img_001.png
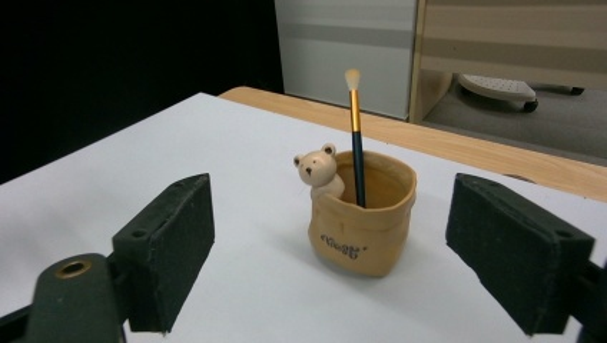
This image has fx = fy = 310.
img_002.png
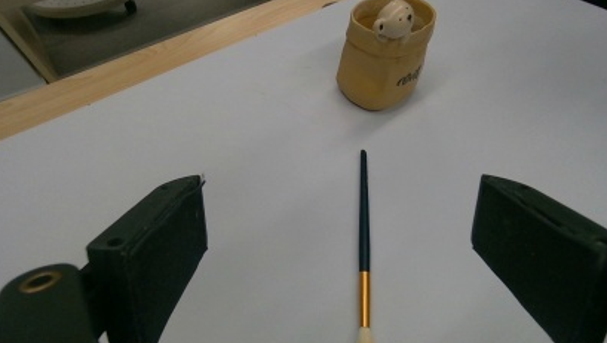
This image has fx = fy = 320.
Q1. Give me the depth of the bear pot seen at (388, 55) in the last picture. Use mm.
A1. Roughly 267mm.

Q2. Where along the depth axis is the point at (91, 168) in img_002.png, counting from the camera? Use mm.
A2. Looks like 284mm.

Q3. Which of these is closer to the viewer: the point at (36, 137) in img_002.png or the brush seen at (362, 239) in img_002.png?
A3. the brush seen at (362, 239) in img_002.png

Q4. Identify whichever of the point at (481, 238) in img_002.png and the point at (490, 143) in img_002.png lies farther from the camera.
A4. The farther one is the point at (490, 143) in img_002.png.

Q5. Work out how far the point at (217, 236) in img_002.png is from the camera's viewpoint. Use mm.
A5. 243mm or so.

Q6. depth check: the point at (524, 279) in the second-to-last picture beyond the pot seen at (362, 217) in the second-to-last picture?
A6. nope

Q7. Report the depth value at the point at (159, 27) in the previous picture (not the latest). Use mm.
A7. Roughly 1159mm from the viewpoint.

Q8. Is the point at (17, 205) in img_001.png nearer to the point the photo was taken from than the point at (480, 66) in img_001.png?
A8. yep

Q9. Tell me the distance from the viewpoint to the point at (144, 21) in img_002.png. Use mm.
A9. Somewhere near 1563mm.

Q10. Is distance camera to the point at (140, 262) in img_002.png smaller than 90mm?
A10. yep

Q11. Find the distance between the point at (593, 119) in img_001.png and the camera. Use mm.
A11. The depth is 1464mm.

